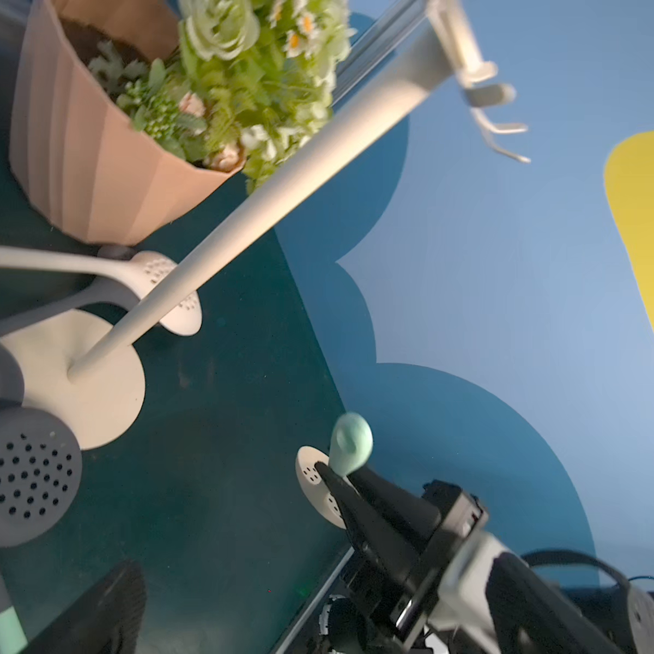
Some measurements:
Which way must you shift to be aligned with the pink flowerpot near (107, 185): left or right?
left
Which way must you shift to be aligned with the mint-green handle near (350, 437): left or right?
right
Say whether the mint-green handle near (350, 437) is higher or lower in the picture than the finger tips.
higher
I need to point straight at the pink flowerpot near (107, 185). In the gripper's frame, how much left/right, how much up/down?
left: 19.1 centimeters; up: 6.6 centimeters
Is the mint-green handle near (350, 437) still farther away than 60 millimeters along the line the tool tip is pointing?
yes
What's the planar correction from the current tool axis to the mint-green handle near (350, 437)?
right: 2.1 centimeters; down: 6.1 centimeters
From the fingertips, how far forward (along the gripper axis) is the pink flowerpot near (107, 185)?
about 30.1 centimeters
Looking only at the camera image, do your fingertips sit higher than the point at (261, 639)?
yes
